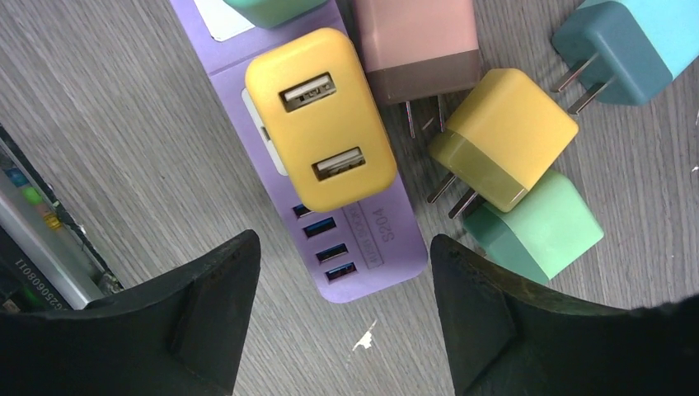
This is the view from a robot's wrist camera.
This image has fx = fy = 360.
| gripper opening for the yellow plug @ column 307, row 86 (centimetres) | 2.5 |
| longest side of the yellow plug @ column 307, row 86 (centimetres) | 3.9 |
